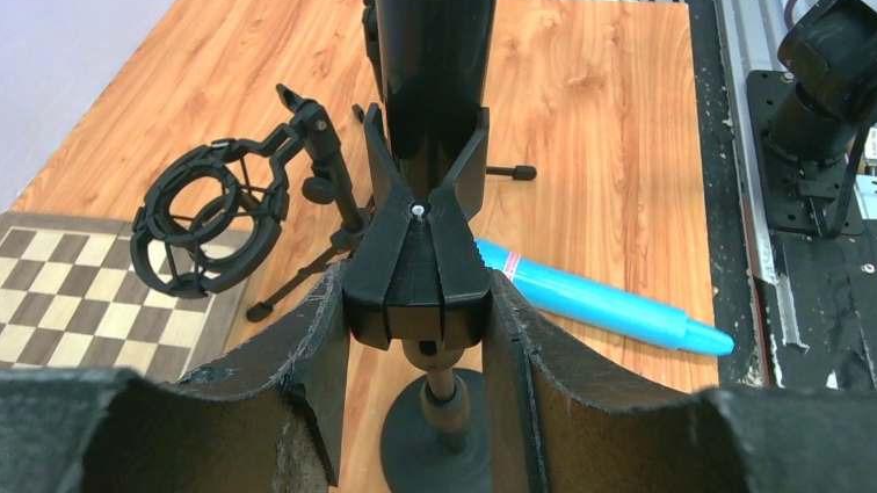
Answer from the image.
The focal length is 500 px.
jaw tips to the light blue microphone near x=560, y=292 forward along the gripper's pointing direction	12 cm
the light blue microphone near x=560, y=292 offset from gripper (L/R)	11 cm to the right
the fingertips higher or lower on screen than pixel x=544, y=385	higher
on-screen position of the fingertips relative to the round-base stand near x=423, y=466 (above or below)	above
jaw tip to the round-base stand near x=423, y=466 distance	25 cm
